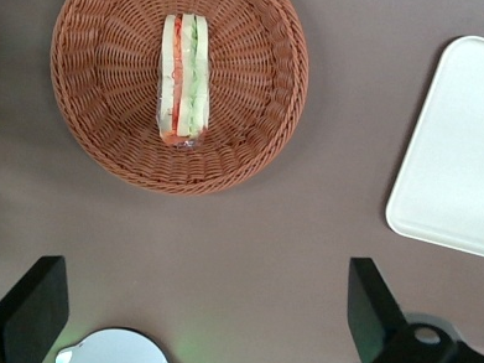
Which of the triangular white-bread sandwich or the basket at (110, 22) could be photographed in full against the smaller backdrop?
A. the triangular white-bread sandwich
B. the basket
A
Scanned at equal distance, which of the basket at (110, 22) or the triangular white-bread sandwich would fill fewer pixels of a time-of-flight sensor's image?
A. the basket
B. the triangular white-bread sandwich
B
